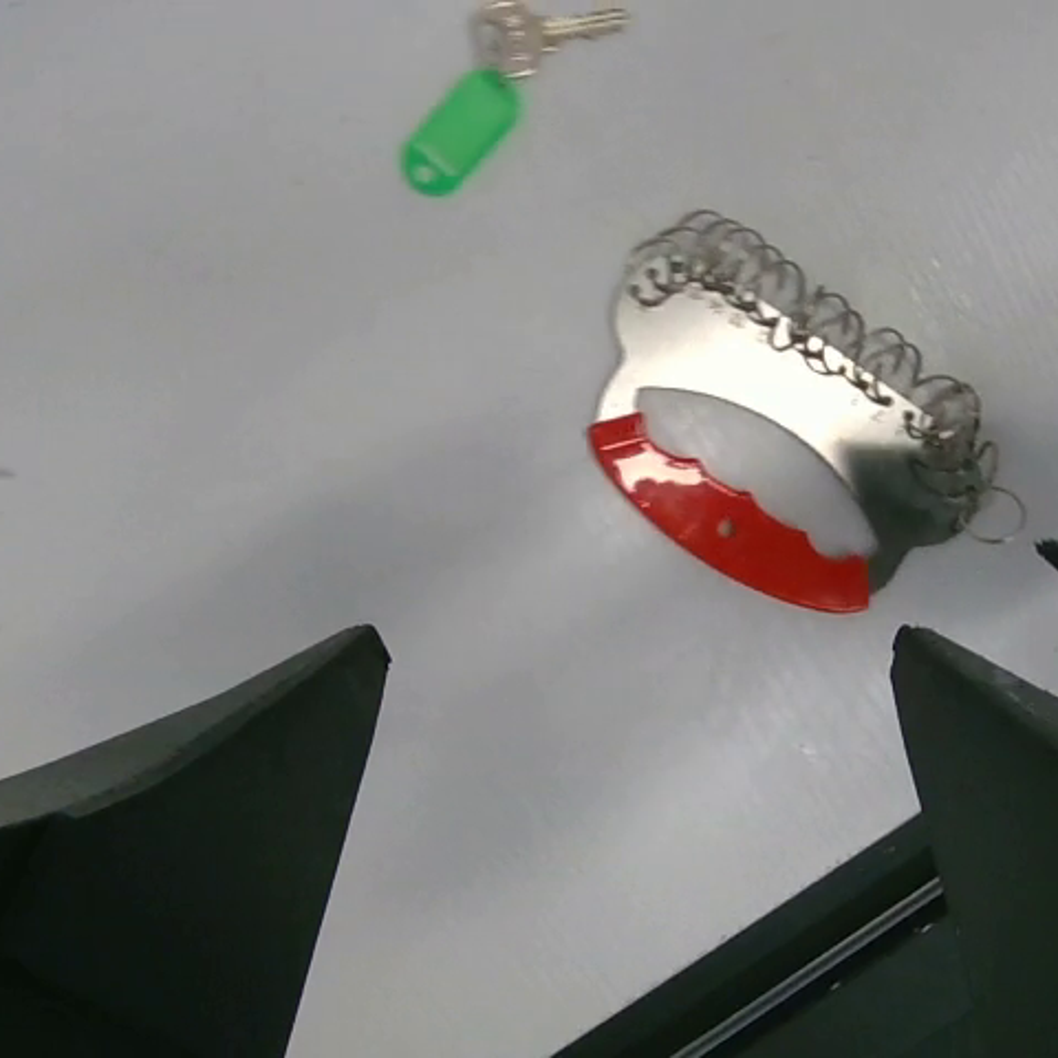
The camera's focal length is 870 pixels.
> How wide is the green key, for grasping purposes? Give it in mm.
22mm
> Before I go further, how long is the green key?
a) 75mm
b) 29mm
c) 47mm
c
> Camera distance of the green key?
a) 45mm
b) 153mm
c) 83mm
d) 284mm
d
